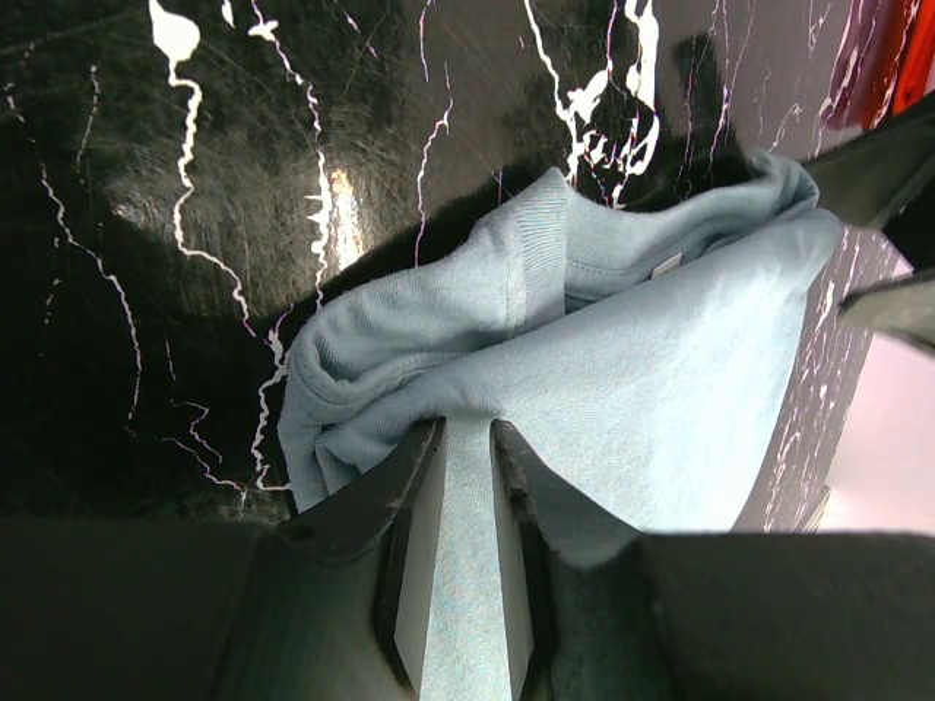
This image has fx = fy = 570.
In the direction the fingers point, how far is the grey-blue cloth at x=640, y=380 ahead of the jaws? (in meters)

0.028

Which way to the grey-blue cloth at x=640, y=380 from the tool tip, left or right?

right

